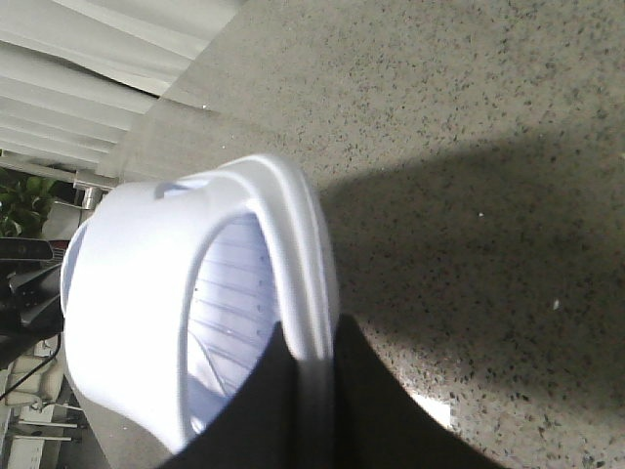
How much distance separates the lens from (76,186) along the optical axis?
3.693 feet

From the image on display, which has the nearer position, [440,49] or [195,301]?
[195,301]

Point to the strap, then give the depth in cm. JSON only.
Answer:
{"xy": [136, 292], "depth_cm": 13.5}

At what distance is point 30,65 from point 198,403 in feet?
3.064

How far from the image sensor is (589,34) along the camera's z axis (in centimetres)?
20.3

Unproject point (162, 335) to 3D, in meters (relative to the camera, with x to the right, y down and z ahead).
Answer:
(-0.040, 0.029, 0.126)

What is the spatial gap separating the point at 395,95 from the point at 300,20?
198 millimetres

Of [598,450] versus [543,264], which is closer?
[598,450]

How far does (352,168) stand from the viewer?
13.06 inches

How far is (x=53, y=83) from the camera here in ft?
3.024

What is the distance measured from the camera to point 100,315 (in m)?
0.144

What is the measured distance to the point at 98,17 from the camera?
0.685 metres

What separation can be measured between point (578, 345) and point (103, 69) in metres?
0.895

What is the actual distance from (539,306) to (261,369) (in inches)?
5.78

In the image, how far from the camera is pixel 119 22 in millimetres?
696

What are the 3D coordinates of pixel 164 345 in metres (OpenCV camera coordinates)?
(-0.039, 0.031, 0.125)

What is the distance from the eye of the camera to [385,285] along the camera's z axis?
0.278 m

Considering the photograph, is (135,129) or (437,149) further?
(135,129)
